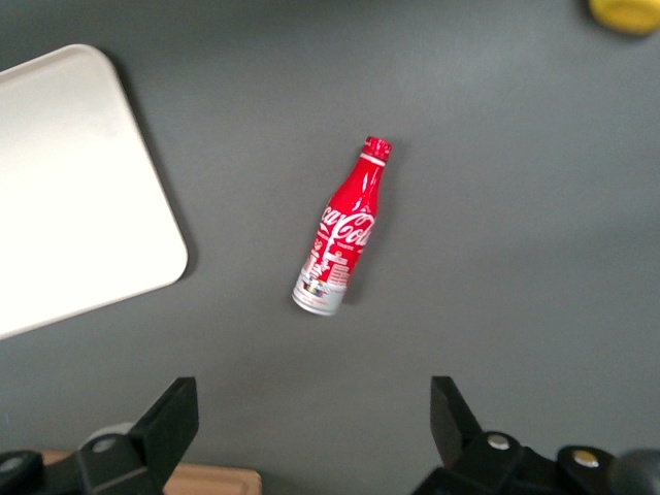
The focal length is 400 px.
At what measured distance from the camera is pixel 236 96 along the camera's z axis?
42.1cm

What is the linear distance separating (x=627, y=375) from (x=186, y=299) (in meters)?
0.53

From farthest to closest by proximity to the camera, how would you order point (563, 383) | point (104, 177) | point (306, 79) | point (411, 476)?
point (411, 476)
point (563, 383)
point (104, 177)
point (306, 79)

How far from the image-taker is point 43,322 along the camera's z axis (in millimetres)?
482

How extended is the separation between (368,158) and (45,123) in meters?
0.36

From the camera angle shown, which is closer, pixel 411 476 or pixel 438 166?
pixel 438 166

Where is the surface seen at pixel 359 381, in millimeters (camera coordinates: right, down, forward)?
(30, 161, 481)

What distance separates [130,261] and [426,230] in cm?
34.3

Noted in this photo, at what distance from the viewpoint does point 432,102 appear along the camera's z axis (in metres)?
0.41

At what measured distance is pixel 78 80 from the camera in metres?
0.42

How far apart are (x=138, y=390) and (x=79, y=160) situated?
0.29m

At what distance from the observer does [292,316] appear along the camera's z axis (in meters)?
0.47

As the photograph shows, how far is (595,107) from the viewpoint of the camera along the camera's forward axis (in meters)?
0.41

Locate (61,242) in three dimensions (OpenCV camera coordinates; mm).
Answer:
(-320, -6, 461)

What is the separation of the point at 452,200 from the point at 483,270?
3.47 inches

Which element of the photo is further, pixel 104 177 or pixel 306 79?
pixel 104 177

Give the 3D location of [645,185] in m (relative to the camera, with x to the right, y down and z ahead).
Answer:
(0.334, -0.068, 0.423)

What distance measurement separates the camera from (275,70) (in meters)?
0.41

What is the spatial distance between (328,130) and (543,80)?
0.748 feet

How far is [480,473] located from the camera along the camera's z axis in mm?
81

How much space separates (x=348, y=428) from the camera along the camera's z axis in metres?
0.49

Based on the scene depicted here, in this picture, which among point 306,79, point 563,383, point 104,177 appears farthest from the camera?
point 563,383

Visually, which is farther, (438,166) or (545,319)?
(545,319)
